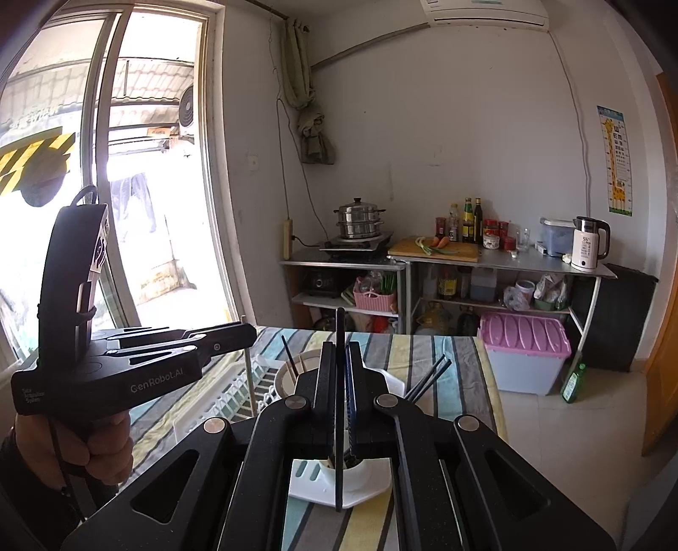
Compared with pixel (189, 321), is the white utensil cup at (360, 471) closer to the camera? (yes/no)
yes

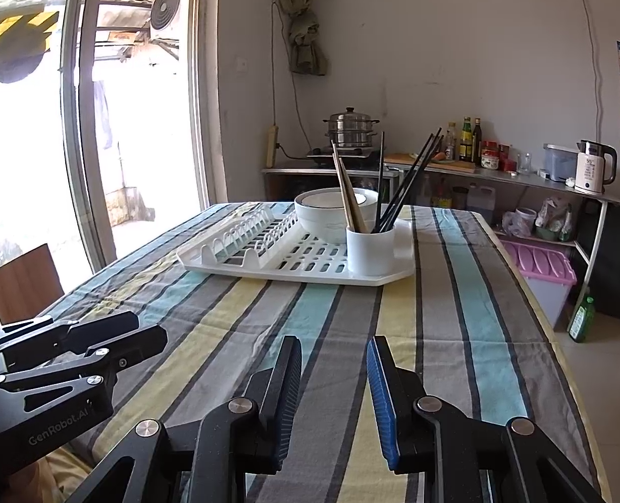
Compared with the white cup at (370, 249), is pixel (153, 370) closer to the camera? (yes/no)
yes

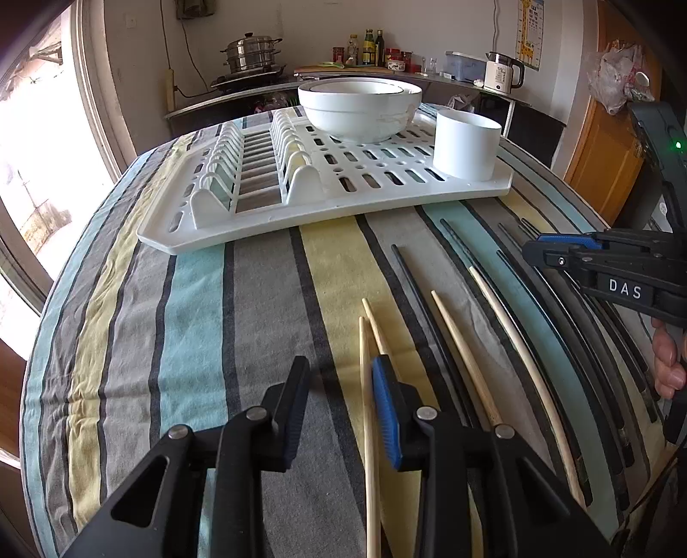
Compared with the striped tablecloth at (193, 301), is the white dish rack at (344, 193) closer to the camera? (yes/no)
no

